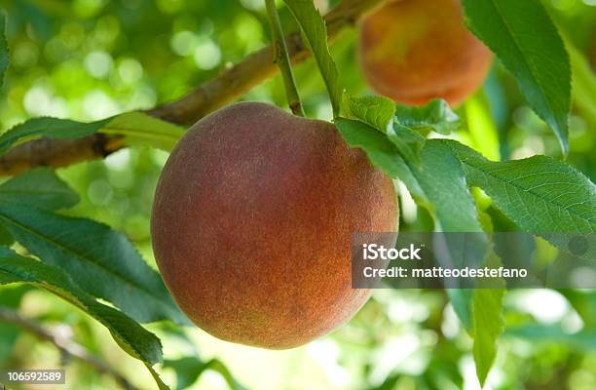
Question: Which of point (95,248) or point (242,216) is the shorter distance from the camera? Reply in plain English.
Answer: Point (242,216) is nearer the lens.

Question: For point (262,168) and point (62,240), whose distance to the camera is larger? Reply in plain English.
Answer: My answer is point (62,240).

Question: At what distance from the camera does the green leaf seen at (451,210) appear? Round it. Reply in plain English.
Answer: Its depth is about 34cm.

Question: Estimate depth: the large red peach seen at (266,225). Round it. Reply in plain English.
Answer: 38cm or so.

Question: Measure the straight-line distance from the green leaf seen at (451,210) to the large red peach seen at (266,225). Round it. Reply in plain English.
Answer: Roughly 7cm.

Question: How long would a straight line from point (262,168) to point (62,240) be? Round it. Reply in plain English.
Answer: Looks like 12cm.

